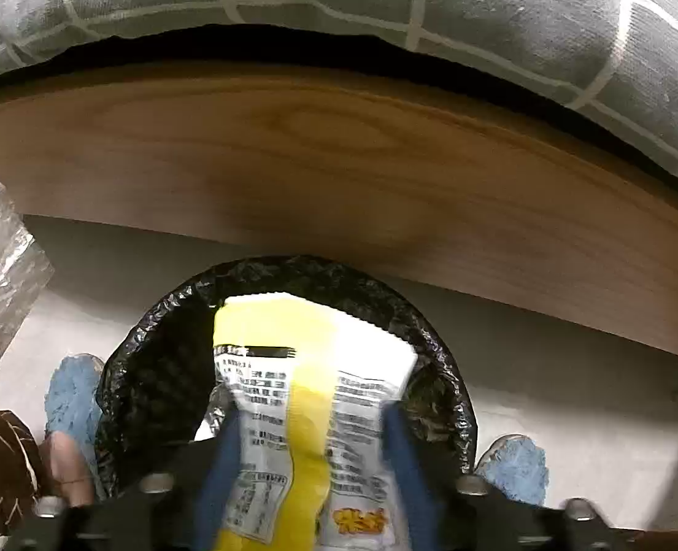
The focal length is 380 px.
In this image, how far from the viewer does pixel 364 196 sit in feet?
0.610

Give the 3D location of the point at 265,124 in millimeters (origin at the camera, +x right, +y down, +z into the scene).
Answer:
(-30, -64, 149)

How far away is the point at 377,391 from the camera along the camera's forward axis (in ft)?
0.373

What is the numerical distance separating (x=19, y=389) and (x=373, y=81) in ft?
2.303

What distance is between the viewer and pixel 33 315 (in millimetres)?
506

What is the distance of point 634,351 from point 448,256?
0.558m

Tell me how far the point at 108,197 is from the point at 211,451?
22.8 cm

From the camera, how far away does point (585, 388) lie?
48.9 centimetres

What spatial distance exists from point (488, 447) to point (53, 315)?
2.364 feet

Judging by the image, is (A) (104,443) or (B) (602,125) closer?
(B) (602,125)

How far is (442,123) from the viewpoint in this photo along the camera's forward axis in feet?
0.422

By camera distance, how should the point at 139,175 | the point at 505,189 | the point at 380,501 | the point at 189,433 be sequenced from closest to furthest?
the point at 380,501
the point at 505,189
the point at 139,175
the point at 189,433

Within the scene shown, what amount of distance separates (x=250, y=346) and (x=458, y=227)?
0.128 m

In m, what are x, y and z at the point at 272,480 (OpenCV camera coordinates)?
(-0.018, 0.057, 0.093)

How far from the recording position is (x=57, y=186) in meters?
0.225

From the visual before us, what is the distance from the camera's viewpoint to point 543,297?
24.2 centimetres

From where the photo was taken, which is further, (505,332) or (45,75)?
(505,332)

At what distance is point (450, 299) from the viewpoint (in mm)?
525

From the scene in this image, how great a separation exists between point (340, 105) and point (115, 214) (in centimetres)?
21.7

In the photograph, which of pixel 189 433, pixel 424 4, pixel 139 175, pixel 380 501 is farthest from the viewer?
pixel 189 433

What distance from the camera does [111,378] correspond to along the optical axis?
23.8cm

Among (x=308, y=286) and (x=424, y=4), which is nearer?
(x=424, y=4)

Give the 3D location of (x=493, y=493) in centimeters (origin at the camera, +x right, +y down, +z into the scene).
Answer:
(3.6, 4.8, 7.1)
